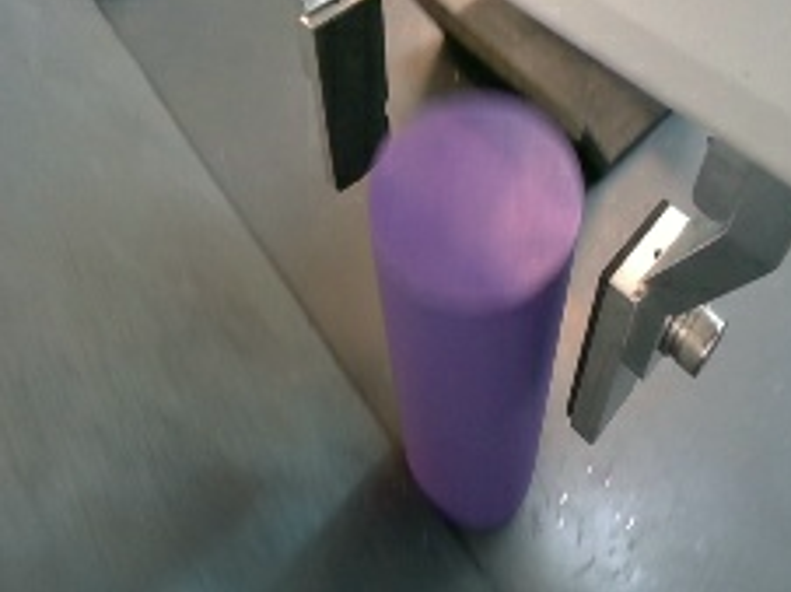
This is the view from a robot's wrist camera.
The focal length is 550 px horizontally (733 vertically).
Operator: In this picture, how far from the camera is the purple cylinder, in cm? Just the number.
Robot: 12.4
